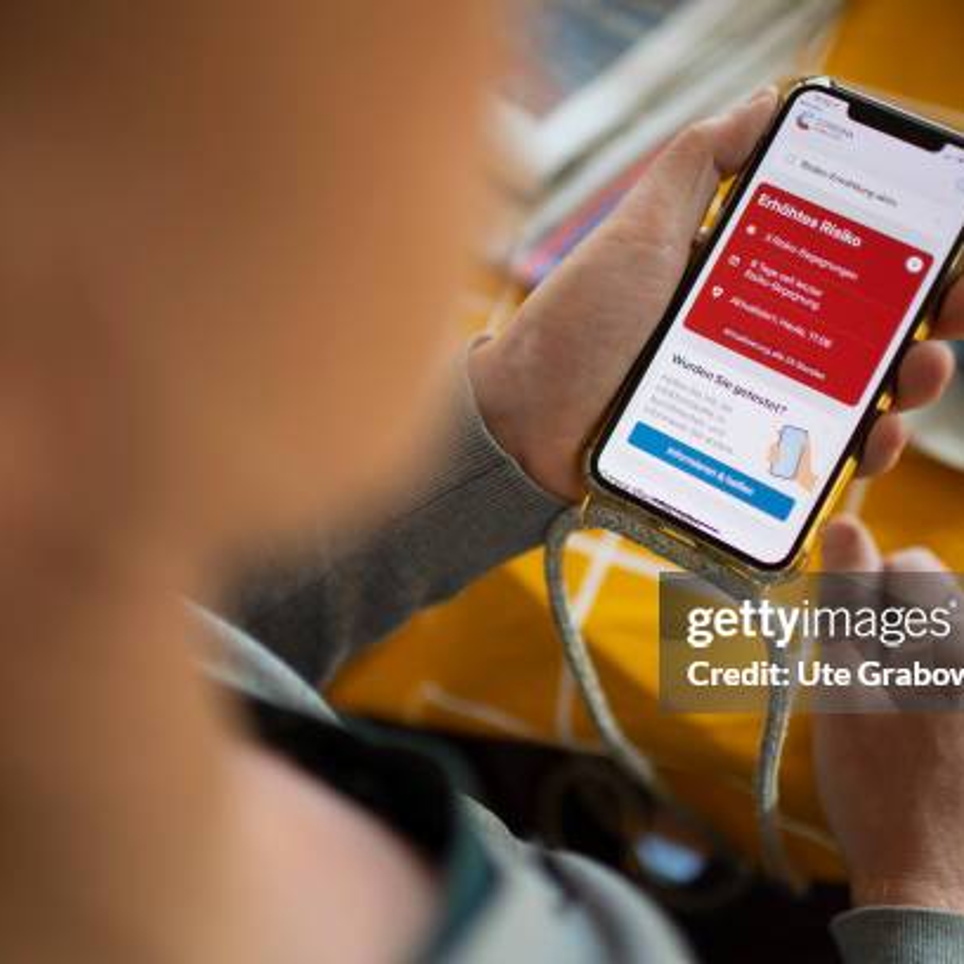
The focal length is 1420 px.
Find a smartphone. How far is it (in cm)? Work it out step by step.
Position in the image: (795, 324)
Edge pixels: (672, 532), (913, 116)
Apparent size = √((913 − 672)² + (532 − 116)²) = 481 px
True size ≈ 13.4 cm
Depth = focal length × true size / apparent size = 1420 × 13.4 / 481 = 39.6 cm
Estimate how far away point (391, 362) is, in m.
0.202
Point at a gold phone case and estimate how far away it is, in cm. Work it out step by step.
Position in the image: (882, 402)
Edge pixels: (679, 558), (939, 124)
Apparent size = √((939 − 679)² + (558 − 124)²) = 506 px
True size ≈ 13.9 cm
Depth = focal length × true size / apparent size = 1420 × 13.9 / 506 = 39.0 cm
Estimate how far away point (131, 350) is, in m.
0.185
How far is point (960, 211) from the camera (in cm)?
39.4
